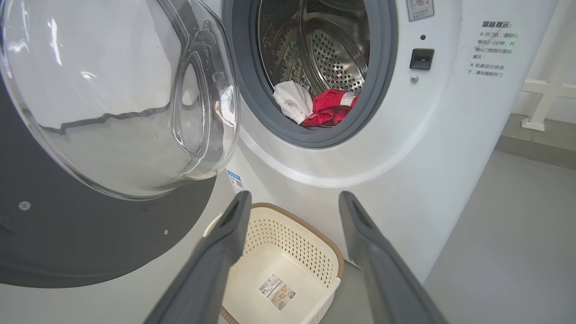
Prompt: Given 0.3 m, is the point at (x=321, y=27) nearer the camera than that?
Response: no

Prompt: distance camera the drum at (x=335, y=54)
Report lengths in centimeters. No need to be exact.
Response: 67 cm

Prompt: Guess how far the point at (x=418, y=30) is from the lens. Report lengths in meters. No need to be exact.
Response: 0.23 m

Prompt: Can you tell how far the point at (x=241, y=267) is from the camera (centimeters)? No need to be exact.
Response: 59 cm

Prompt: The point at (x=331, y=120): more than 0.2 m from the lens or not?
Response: yes

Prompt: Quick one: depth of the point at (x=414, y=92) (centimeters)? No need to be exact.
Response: 27 cm

